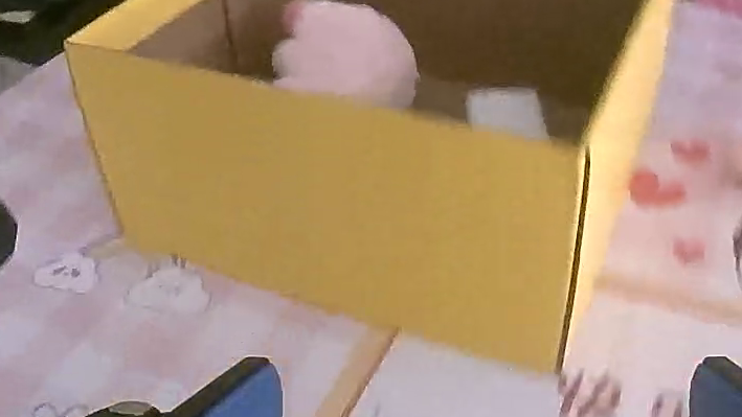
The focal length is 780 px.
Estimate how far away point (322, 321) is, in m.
0.347
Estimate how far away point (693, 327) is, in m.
0.348
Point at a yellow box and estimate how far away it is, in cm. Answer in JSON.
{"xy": [434, 226], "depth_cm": 29.4}
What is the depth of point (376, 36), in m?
0.409
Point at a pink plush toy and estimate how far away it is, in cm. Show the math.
Location: (341, 46)
Endpoints: (285, 40), (414, 63)
Size in the image = √((414 − 285)² + (63 − 40)²) = 131 px
True size ≈ 7.1 cm
Distance = focal length × true size / size in the image = 780 × 7.1 / 131 = 42.3 cm
